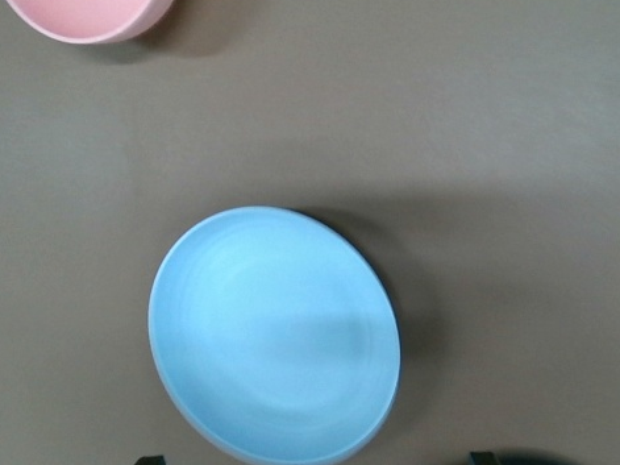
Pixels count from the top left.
**the blue plate seen at x=274, y=333, width
A rough figure will do. Tell me briefly.**
roughly 200 mm

**What is the true 3D distance from the blue plate seen at x=274, y=333 to the pink plate seen at x=87, y=1? A rough figure will do. Tell me briefly.**
Best guess: 275 mm.

